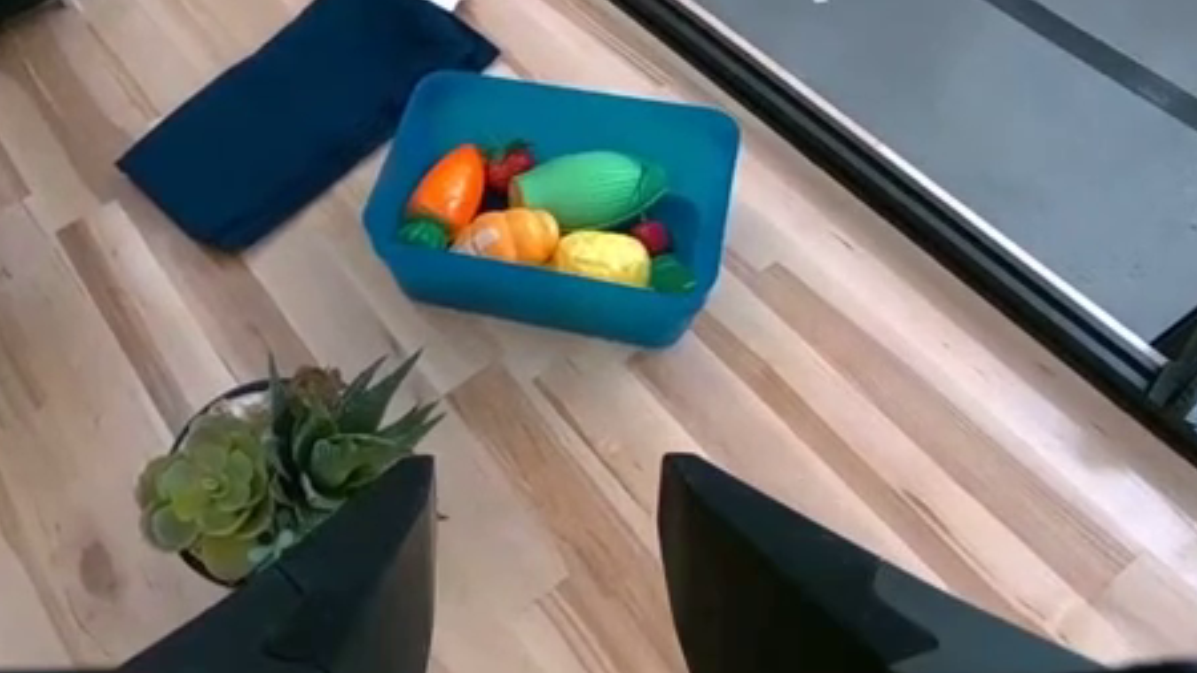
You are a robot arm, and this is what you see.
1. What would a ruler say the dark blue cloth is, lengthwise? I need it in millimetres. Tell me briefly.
Looks like 233mm.
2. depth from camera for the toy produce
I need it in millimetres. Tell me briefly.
It's about 471mm away.
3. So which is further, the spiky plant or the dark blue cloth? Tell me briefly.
The dark blue cloth lies farther out.
